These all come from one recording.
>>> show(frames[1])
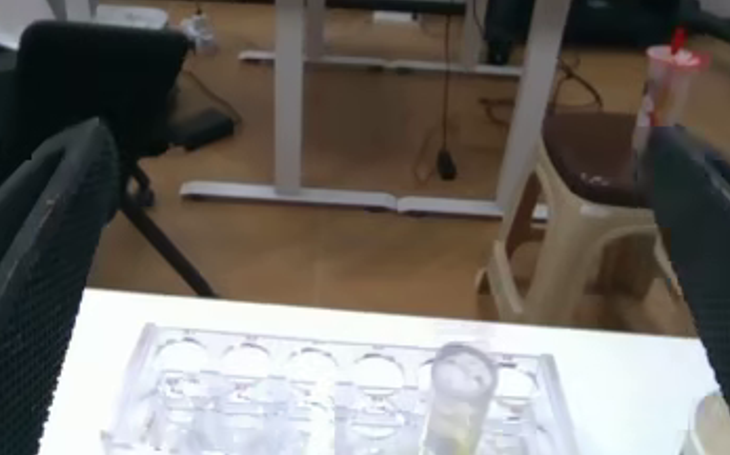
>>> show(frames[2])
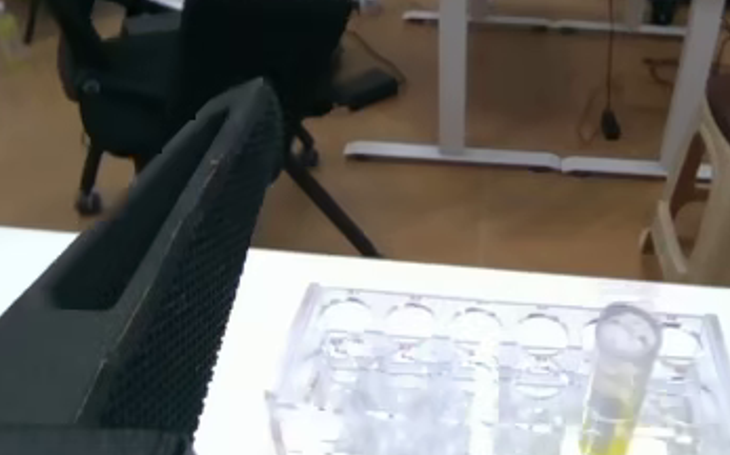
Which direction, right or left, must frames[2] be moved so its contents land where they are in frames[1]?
Left

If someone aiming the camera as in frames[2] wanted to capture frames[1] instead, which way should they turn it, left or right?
Right

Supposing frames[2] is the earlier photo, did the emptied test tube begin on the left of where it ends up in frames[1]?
No

